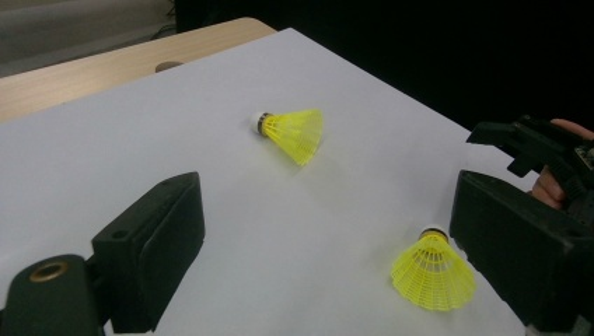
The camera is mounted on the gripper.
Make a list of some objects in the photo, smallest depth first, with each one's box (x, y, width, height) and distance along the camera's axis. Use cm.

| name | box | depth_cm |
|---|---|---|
| yellow shuttlecock | [391, 228, 85, 83] | 28.5 |
| yellow shuttlecock | [252, 109, 72, 58] | 31.2 |

